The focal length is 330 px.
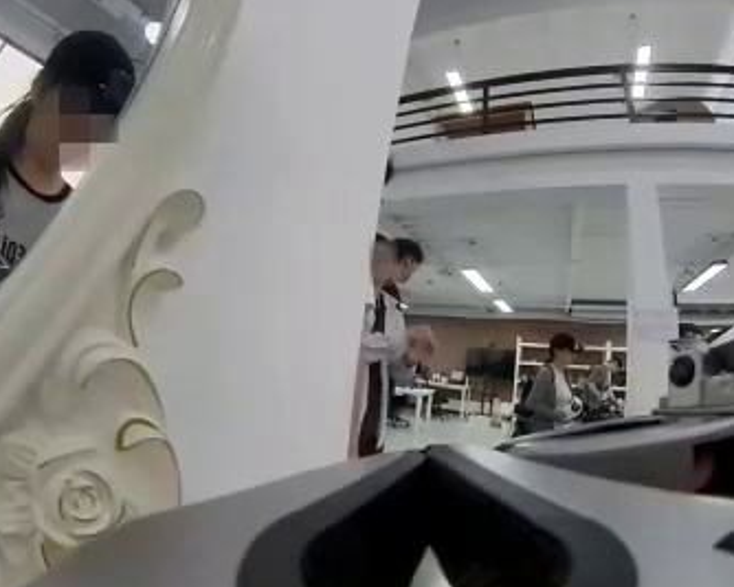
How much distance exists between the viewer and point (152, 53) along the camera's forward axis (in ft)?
0.66

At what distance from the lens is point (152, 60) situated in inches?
7.84

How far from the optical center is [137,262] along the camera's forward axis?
20.5 centimetres

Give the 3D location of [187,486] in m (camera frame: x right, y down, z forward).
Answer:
(-0.168, 0.177, 0.267)

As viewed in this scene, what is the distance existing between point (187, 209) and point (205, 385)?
161 millimetres

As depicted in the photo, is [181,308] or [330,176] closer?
[181,308]

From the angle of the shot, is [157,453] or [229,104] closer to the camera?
[157,453]

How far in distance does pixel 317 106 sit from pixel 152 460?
0.44 meters

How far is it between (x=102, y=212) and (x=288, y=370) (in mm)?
268

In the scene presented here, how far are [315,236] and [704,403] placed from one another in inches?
16.61

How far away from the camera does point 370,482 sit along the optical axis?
0.08 m

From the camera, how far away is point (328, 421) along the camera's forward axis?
1.515 feet

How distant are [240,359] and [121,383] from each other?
0.14 metres

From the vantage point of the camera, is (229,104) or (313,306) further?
(313,306)

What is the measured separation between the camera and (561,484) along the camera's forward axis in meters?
0.07

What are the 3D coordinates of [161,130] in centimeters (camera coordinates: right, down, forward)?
(-14.8, -11.4, 20.7)

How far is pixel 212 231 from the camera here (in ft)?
0.98

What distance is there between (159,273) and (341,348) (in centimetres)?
30.8

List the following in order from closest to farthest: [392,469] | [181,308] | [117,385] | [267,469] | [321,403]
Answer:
[392,469] < [117,385] < [181,308] < [267,469] < [321,403]

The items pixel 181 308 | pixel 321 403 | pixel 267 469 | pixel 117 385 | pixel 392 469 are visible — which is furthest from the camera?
pixel 321 403

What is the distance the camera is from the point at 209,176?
0.29 metres

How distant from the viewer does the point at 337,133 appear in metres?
0.47

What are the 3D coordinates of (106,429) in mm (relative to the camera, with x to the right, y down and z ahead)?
(-176, 90, 188)
